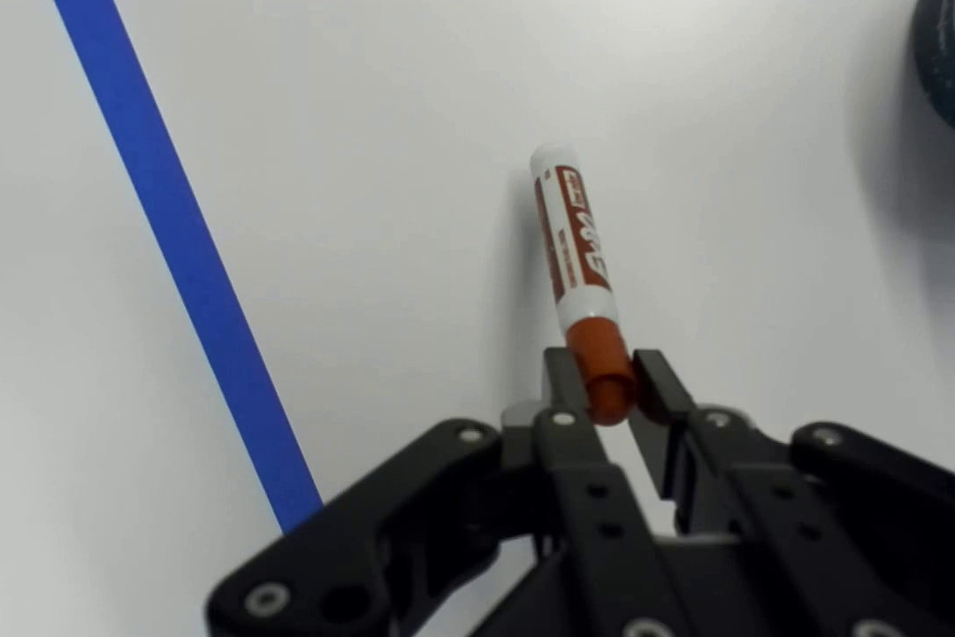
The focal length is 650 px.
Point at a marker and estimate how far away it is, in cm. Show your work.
Pixel: (578, 272)
Edges: (554, 290), (608, 276)
Apparent span = √((608 − 554)² + (290 − 276)²) = 56 px
Physical span ≈ 1.6 cm
Depth = focal length × physical span ÷ apparent span = 650 × 1.6 ÷ 56 = 18.6 cm
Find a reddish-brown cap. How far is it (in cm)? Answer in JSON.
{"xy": [594, 339], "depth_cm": 17.2}
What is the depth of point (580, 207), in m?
0.216
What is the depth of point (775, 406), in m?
0.283
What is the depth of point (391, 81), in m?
0.267
